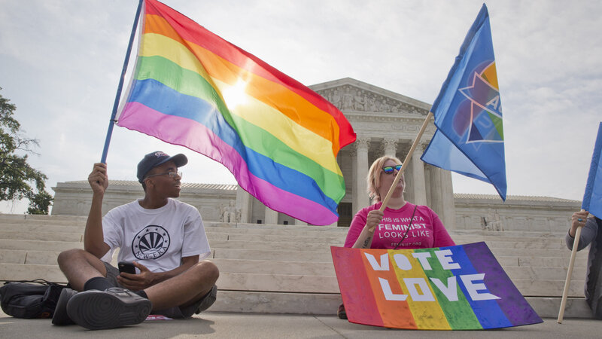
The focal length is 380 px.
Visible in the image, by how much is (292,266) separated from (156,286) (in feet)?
10.4

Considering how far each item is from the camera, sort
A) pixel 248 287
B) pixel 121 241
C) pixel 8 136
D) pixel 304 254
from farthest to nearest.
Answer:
pixel 8 136 → pixel 304 254 → pixel 248 287 → pixel 121 241

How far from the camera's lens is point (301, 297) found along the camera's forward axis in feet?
13.7

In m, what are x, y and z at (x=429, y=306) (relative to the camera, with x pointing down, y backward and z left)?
(1.03, -2.86, -0.96)

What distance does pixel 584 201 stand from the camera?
4.00m

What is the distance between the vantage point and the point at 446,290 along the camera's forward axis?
304 cm

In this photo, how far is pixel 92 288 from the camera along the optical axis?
247cm

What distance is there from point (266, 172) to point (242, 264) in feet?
7.15

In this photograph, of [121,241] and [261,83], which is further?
[261,83]

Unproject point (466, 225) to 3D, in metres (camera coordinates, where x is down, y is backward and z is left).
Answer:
(4.85, -33.09, -14.30)

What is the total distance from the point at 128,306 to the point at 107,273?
3.07 ft

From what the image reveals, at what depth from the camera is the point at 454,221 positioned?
25.0 meters

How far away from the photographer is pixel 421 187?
2452 centimetres

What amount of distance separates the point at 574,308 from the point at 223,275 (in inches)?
158

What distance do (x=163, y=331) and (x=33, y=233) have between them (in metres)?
7.47

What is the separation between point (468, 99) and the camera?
3.50m

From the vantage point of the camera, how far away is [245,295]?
4.19m

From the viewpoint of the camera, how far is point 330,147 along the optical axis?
173 inches

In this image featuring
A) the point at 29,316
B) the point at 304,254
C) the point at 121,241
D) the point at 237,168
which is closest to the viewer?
the point at 29,316

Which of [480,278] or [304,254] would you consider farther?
[304,254]

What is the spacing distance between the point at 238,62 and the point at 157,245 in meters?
2.15

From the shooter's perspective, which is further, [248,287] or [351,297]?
[248,287]

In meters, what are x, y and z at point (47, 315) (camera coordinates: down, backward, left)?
(1.06, -2.78, 1.84)
